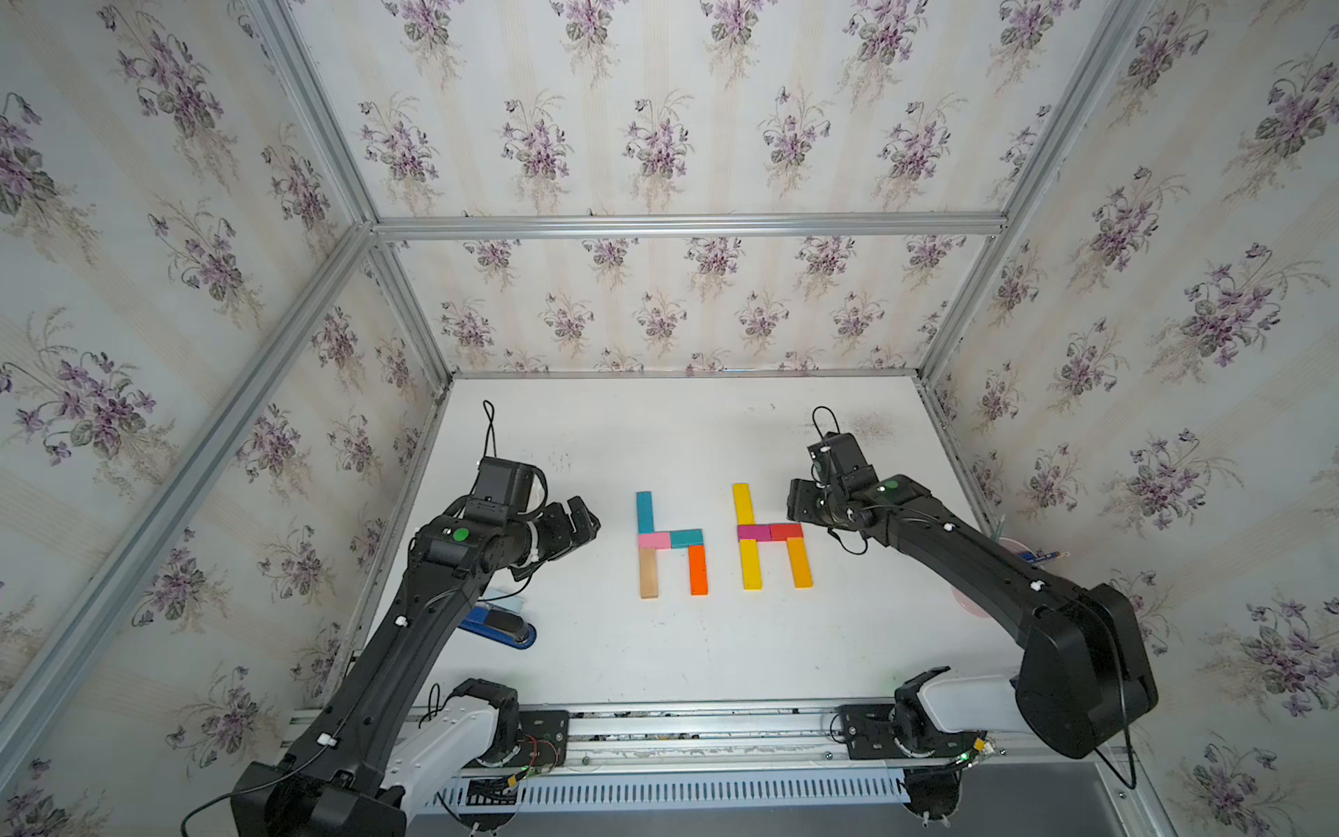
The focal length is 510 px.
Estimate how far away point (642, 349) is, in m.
1.220
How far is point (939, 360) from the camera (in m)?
1.221
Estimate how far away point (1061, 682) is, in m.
0.420
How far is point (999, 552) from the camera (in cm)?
50.6
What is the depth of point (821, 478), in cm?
70.2
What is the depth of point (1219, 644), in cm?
63.4
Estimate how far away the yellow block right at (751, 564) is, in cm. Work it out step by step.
Physical size ~ 10.0 cm
Opposite edges: (751, 537), (751, 592)
Apparent size = 592 - 537 = 55 px
Distance = focal length * physical size / apparent size = 510 * 10.0 / 55 = 92.7 cm
